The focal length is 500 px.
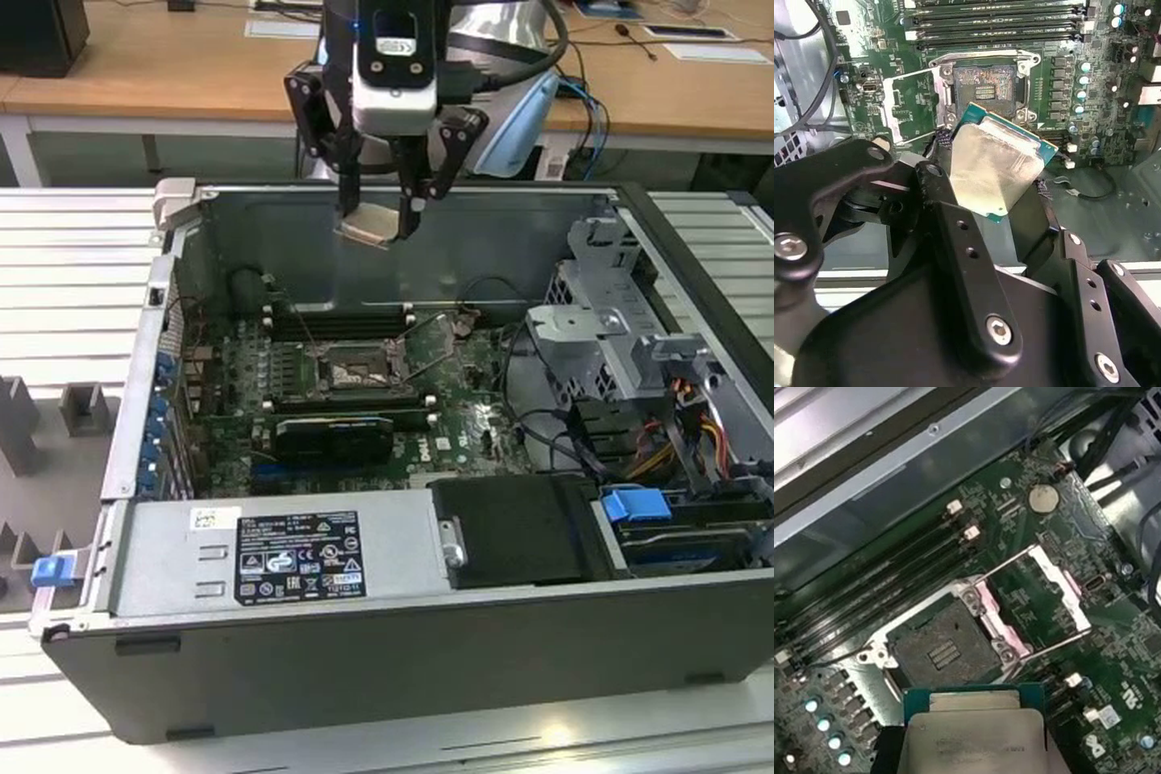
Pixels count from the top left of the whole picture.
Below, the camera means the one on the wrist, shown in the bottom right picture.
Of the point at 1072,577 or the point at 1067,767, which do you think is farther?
the point at 1072,577

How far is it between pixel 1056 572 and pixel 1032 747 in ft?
0.643

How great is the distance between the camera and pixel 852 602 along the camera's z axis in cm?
33.8

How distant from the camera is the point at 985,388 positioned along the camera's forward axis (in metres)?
0.195

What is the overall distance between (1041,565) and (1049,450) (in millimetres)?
80

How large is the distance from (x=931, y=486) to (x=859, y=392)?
0.117m

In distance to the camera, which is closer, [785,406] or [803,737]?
[803,737]

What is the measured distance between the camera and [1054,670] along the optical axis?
13.16 inches

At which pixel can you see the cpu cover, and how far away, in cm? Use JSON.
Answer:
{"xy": [1037, 590], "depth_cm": 34.2}

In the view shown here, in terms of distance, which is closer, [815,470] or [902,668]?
[815,470]

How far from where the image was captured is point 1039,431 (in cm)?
34.2

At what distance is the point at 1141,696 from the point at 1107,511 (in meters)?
0.128

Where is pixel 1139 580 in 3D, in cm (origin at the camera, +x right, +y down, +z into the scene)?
(11.6, -0.1, 34.3)

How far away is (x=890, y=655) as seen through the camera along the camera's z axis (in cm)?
33.7

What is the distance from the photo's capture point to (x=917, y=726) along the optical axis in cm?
15.8

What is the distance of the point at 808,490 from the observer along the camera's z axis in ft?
0.626

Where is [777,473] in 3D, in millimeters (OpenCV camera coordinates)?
(-142, -79, 364)

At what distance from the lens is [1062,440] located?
35.7cm
